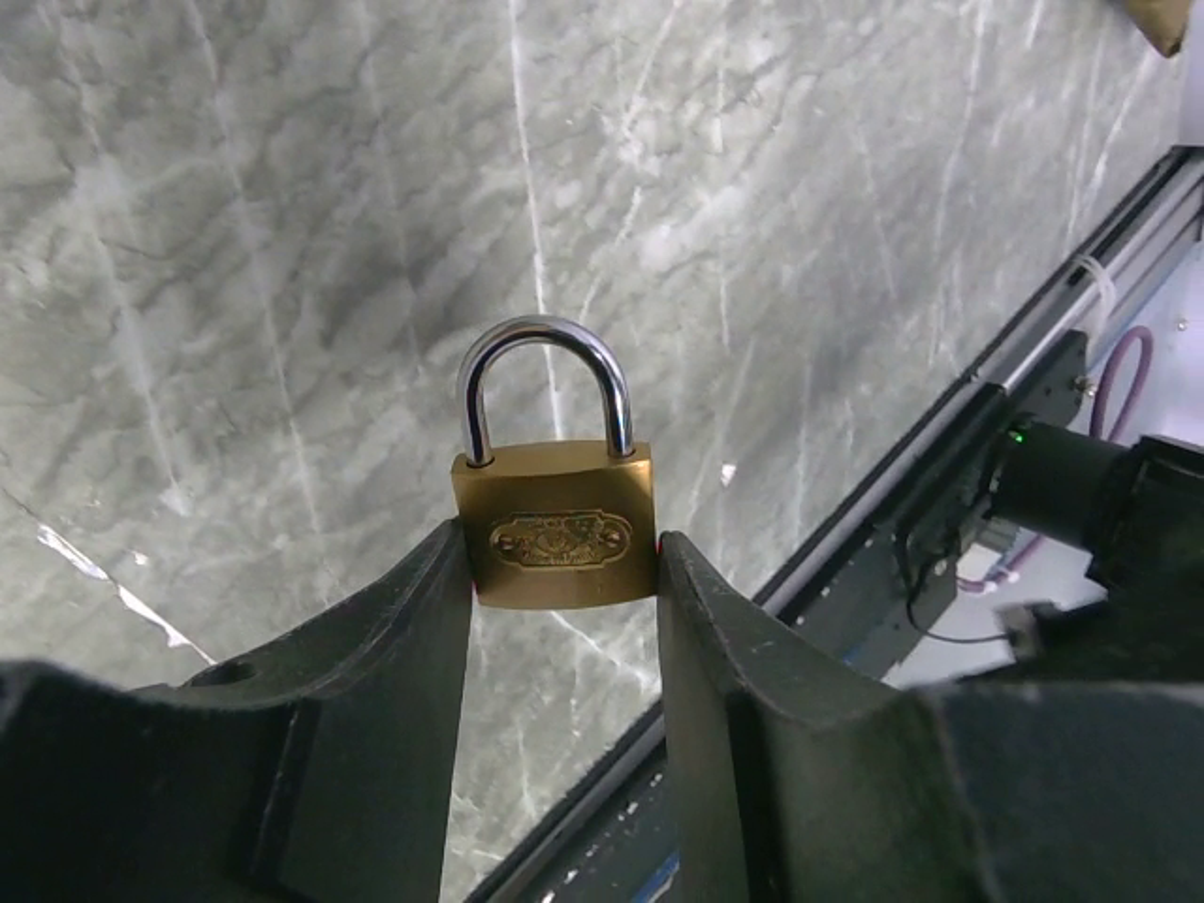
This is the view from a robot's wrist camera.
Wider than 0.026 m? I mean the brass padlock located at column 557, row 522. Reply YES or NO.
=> YES
